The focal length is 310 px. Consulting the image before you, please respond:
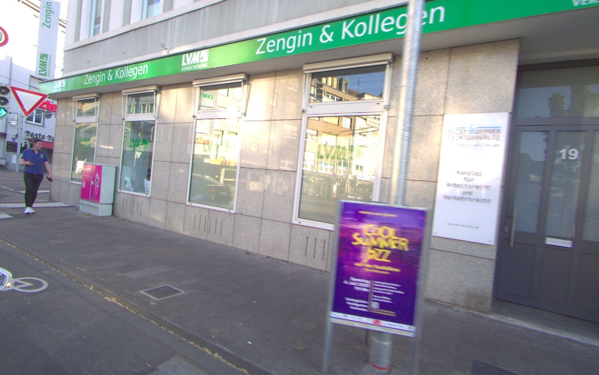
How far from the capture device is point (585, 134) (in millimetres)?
3920

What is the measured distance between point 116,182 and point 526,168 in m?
9.01

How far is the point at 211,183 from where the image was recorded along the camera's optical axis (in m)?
7.09

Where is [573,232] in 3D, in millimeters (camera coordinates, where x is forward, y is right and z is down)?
(3957, 3501, 445)

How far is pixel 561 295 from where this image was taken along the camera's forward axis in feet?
13.0

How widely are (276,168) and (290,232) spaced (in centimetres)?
113

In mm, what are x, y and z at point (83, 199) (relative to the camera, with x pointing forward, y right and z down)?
(8467, -5987, 85)

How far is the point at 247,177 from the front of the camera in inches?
231

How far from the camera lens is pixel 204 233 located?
642cm

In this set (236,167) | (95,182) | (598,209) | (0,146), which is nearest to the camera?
(598,209)

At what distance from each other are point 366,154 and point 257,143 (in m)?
2.15

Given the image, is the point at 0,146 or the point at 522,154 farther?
the point at 0,146

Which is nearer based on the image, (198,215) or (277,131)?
(277,131)

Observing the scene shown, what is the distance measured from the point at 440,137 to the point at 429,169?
0.43 m

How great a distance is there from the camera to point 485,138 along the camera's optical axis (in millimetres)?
3830

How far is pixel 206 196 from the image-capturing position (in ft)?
22.2

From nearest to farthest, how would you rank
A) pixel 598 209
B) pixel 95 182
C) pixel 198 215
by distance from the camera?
pixel 598 209
pixel 198 215
pixel 95 182

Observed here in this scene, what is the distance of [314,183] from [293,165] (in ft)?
1.54

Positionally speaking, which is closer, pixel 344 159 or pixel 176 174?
pixel 344 159

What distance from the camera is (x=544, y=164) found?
4122 mm

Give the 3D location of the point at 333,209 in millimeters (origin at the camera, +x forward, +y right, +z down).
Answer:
(4944, 515, 208)

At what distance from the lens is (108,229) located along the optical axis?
669 cm

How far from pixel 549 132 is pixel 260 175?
14.4 feet
